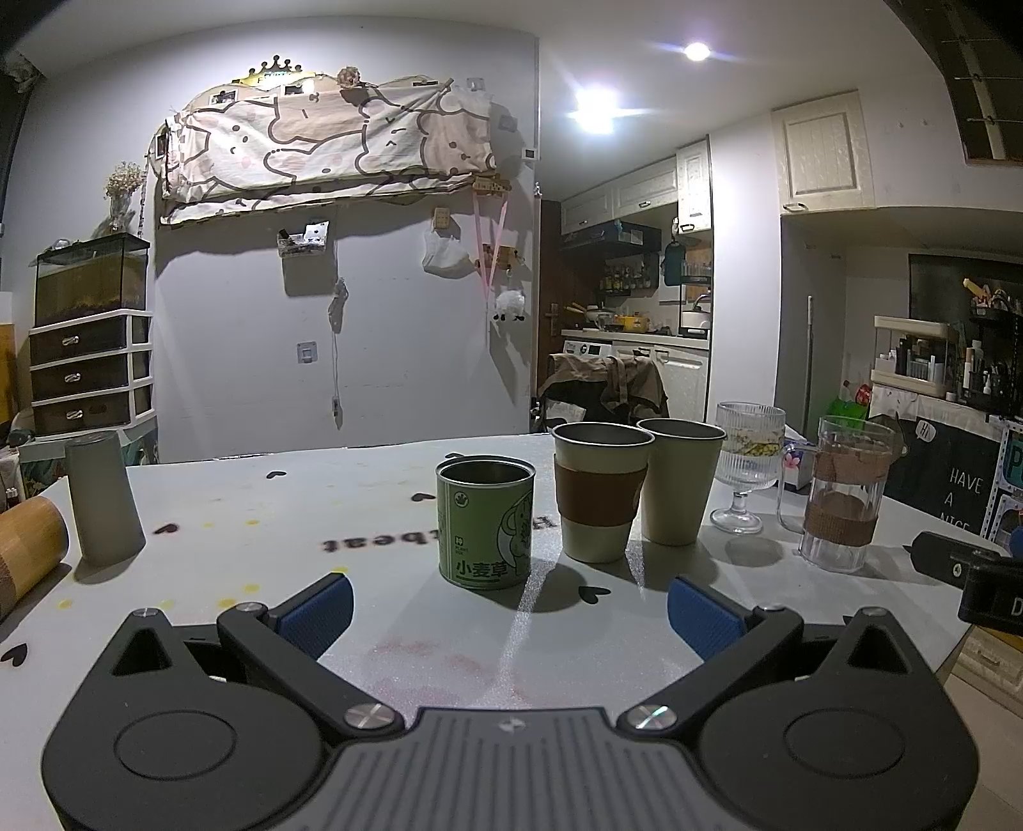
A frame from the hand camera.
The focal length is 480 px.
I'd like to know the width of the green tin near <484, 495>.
7 centimeters
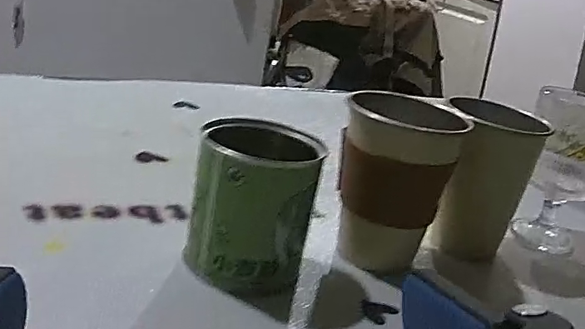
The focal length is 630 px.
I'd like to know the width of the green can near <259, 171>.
7 centimeters
